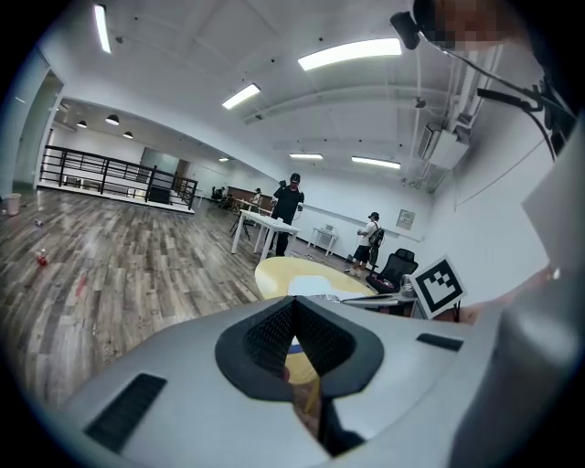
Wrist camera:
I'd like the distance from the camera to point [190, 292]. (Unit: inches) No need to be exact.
The camera is 42 inches from point [190, 292].
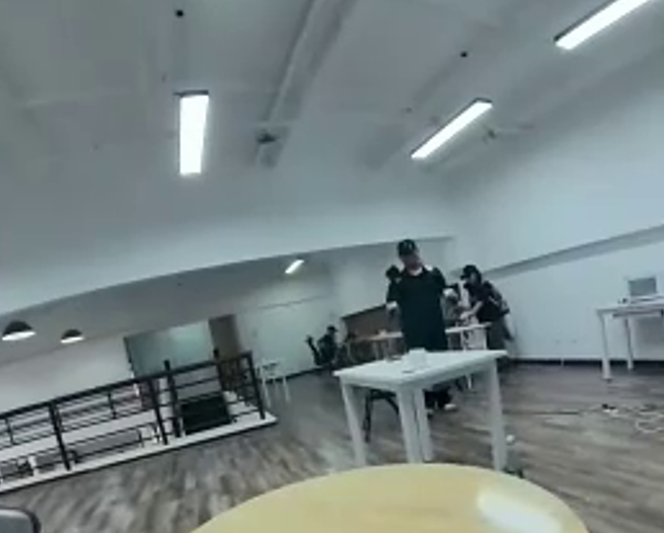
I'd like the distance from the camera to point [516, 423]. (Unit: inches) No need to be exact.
The camera is 112 inches from point [516, 423].
